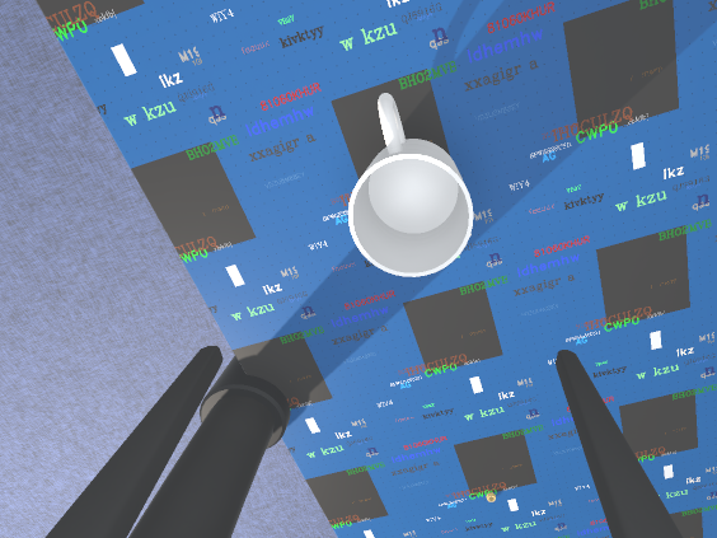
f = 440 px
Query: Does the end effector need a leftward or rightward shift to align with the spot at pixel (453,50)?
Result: From what I can see, right.
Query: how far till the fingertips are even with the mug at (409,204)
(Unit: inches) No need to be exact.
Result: Looks like 11 in.
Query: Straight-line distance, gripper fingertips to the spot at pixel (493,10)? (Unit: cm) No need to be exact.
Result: 32 cm in a straight line.
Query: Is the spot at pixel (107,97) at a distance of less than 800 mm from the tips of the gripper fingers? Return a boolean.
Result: true
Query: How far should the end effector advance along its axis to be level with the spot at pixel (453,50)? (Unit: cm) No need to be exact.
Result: 30 cm more.
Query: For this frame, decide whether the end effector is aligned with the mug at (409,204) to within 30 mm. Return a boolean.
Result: false
